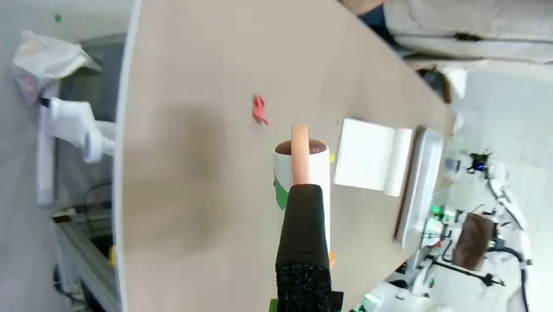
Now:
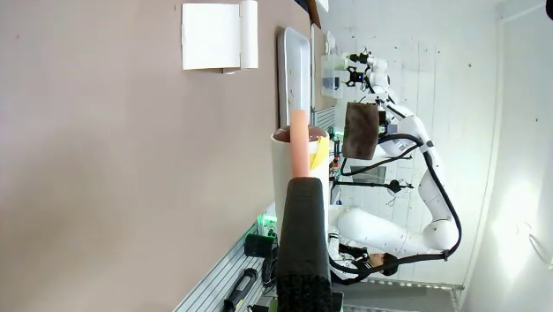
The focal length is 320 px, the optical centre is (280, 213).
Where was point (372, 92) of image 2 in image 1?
[489, 186]
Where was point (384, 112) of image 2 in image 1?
[497, 223]
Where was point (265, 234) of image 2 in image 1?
[356, 309]
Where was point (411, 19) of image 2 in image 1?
[537, 109]
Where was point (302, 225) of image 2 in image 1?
on the gripper
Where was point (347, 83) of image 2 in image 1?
[468, 169]
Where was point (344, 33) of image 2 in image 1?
[473, 112]
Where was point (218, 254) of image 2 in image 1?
out of view
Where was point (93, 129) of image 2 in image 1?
[251, 239]
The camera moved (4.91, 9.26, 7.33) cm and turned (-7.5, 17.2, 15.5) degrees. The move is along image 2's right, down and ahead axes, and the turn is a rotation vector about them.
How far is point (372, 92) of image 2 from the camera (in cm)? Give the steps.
In image 1: (489, 186)
Lens distortion: too large to triangulate
Depth: about 196.5 cm
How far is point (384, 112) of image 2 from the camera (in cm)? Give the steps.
In image 1: (497, 223)
Lens distortion: too large to triangulate
Depth: about 101.1 cm
